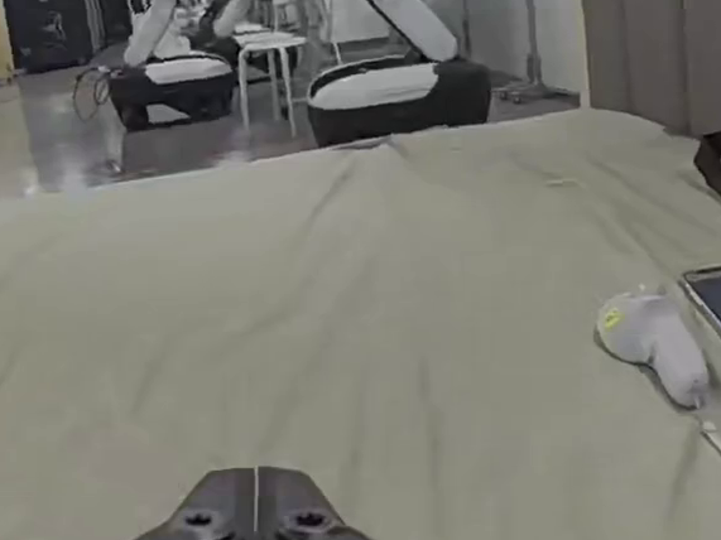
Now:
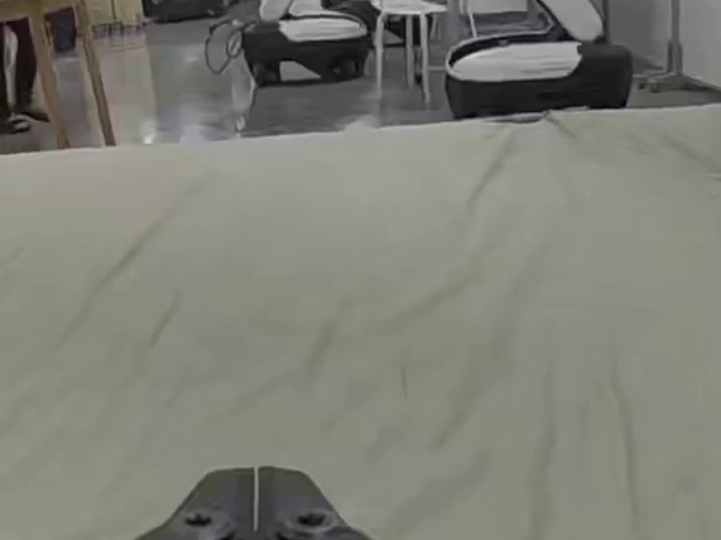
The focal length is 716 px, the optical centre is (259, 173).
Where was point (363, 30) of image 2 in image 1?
[226, 68]
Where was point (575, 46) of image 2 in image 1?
[431, 66]
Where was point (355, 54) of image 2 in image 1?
[221, 92]
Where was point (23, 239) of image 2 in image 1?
out of view
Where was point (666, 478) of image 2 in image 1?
[470, 474]
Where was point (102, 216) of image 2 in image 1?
out of view
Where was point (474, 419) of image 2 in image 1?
[287, 434]
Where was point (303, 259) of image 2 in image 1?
[140, 298]
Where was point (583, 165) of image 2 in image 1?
[417, 184]
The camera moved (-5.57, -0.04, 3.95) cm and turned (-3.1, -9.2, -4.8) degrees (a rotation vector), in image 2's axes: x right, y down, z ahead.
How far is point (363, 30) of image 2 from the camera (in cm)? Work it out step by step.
Same point in image 1: (226, 68)
Lens distortion: small
Corrected for the turn = (226, 68) rotated by (3.1, 9.2, 4.8) degrees = (352, 30)
Disparity in x = 352 - 363 = -11 px
Pixels from centre = 352 - 259 = 93 px
Depth = (focal length · move right - pixels from centre · move ahead) / disparity = (716 · (-5.57) - 93 · 3.95) / (-11) = (-3988.12 - 367.35) / (-11) = -4355.47 / (-11) = 396.0 cm
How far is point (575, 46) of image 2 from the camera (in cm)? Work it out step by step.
Same point in image 1: (431, 66)
Lens distortion: too large to triangulate
Depth ≈ 246.0 cm
